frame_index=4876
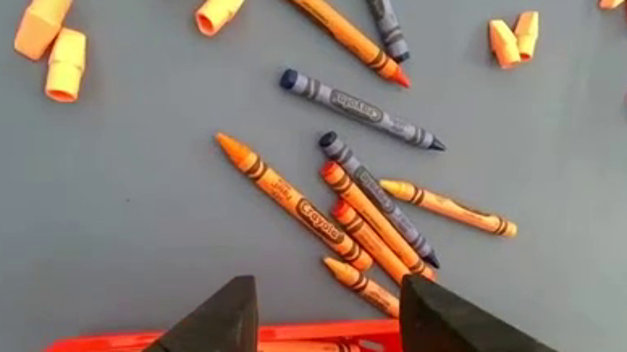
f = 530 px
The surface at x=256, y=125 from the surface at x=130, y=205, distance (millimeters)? 60 millimeters
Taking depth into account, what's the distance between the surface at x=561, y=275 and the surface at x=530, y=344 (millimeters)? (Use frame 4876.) 272 millimeters
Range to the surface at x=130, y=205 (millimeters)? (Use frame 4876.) 194 millimeters
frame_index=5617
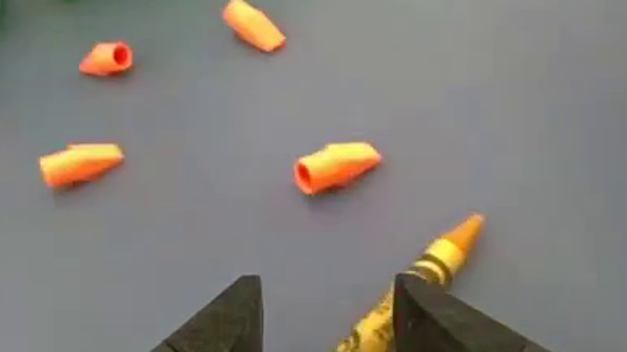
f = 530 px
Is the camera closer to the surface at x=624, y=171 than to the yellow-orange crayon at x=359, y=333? nope
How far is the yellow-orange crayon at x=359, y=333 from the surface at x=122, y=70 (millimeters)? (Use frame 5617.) 146 millimeters
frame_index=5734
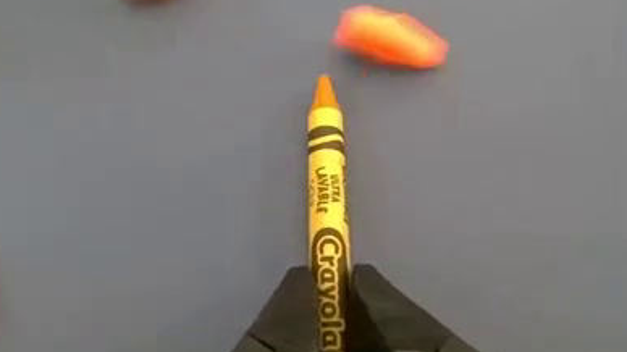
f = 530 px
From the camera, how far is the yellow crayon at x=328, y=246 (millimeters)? 104 millimeters
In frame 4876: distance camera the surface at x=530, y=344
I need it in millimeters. 72 millimeters
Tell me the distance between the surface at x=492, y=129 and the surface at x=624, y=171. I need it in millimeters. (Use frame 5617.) 35 millimeters
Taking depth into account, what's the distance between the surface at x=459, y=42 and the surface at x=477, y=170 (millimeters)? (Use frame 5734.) 36 millimeters
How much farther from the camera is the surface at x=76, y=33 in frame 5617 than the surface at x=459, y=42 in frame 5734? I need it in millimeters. 98 millimeters
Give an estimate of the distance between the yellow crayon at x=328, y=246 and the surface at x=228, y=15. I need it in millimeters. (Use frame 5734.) 75 millimeters
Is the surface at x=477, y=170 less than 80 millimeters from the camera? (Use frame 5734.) nope
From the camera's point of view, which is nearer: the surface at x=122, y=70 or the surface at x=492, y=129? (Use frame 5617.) the surface at x=492, y=129
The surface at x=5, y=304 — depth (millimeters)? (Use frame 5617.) 144 millimeters
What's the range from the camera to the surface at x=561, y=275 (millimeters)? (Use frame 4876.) 315 millimeters
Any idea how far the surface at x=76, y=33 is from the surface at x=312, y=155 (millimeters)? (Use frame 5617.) 147 millimeters
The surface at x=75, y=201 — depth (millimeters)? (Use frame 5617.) 166 millimeters
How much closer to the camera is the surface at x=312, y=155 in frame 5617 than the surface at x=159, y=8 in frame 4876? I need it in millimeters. 50 millimeters
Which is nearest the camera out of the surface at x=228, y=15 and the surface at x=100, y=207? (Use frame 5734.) the surface at x=100, y=207
